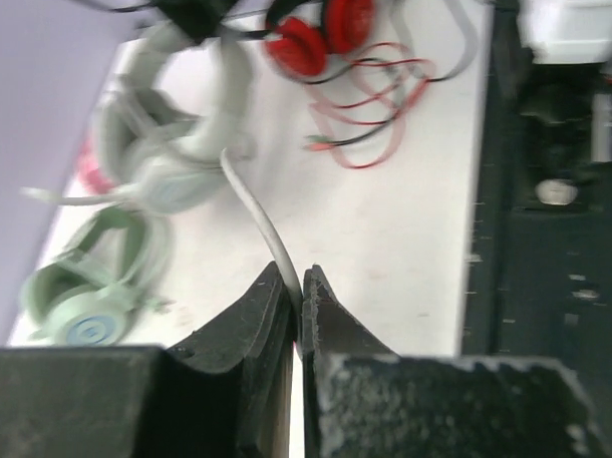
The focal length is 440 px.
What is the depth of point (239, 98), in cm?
40.5
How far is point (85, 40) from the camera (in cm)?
81.0
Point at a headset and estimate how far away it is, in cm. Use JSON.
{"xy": [304, 42], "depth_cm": 56.9}
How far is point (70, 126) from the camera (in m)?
0.797
